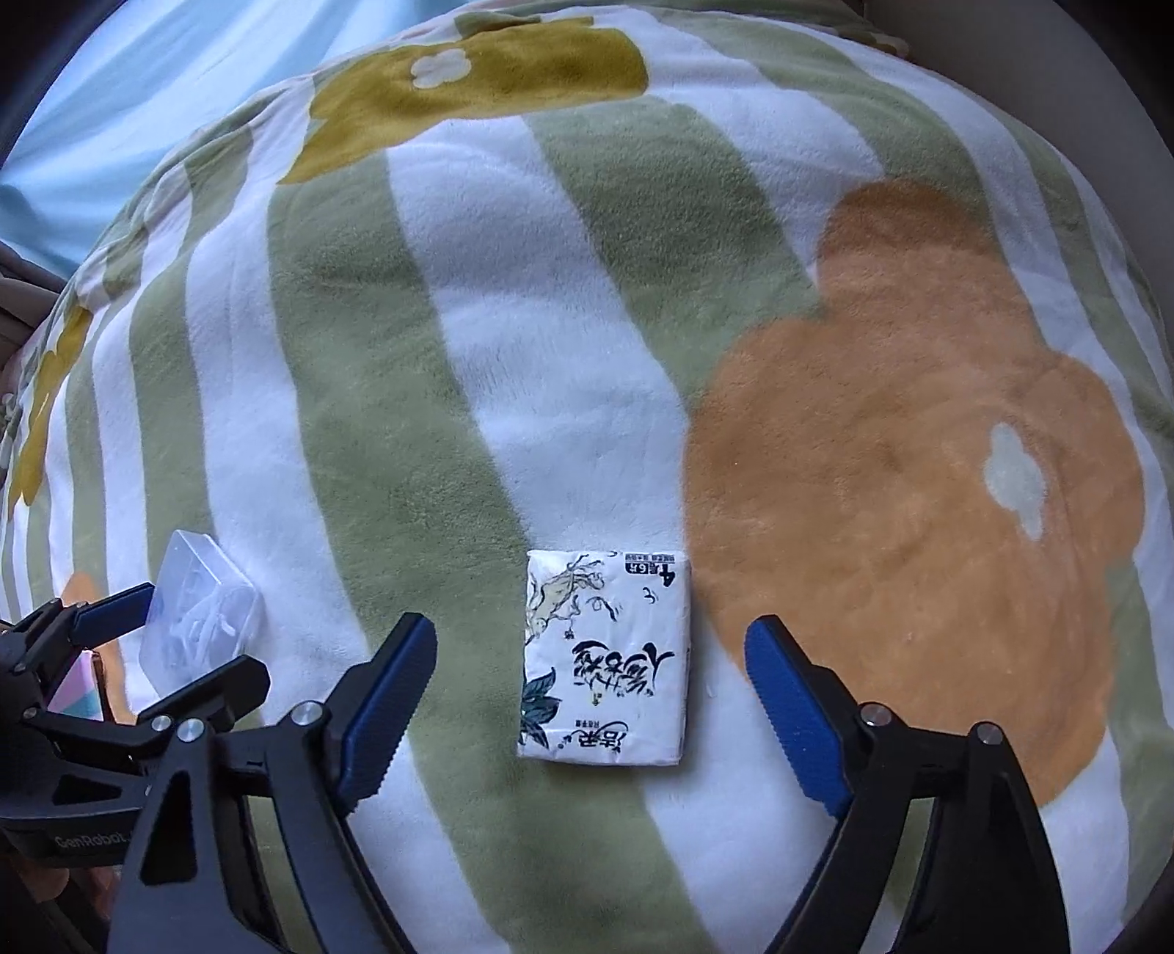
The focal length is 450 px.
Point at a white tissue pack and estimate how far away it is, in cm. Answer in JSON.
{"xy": [605, 650], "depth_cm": 11.8}
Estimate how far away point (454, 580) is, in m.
0.143
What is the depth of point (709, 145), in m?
0.137
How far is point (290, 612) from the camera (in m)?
0.146
